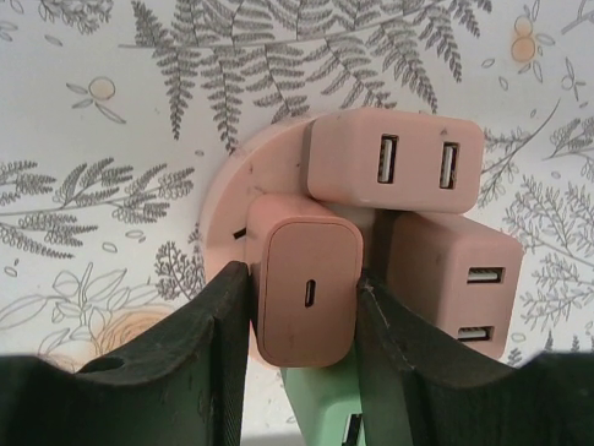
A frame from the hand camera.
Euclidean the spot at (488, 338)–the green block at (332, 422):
5.2 cm
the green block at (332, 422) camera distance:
13.6 cm
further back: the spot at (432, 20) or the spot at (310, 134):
the spot at (432, 20)
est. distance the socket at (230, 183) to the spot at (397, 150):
6.1 cm
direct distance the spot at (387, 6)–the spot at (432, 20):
2.2 cm
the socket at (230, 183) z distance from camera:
16.0 cm
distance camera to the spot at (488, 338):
14.2 cm
